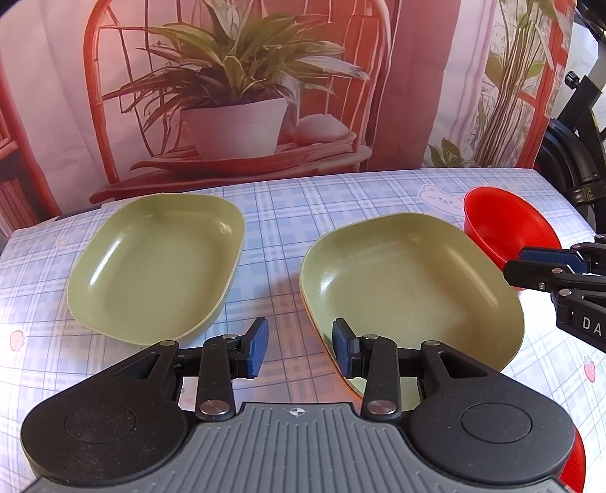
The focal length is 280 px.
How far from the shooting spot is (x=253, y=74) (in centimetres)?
28.7

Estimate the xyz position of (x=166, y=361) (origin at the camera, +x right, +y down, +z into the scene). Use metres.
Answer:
(-0.040, 0.033, 0.077)

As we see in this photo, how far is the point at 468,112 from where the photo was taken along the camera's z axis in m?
0.38

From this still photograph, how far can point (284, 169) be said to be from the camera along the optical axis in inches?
15.79

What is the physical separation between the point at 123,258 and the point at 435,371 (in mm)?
242

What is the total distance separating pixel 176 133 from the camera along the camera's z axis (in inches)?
12.70

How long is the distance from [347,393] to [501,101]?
540 mm

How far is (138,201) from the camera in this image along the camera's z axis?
22.9 cm

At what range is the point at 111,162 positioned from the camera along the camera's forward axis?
1.055 feet

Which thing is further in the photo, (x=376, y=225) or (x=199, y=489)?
(x=376, y=225)

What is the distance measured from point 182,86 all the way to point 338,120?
0.22 meters

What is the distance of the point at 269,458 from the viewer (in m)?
0.04

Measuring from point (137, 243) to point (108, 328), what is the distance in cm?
8.6

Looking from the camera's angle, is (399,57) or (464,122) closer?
(399,57)

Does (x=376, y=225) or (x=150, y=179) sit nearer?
(x=376, y=225)

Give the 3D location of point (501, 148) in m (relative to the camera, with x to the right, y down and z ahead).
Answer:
(0.425, -0.222, 0.443)

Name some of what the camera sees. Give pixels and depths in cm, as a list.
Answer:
- tabletop (341, 197): 28.2 cm

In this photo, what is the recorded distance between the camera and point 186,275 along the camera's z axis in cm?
21.2
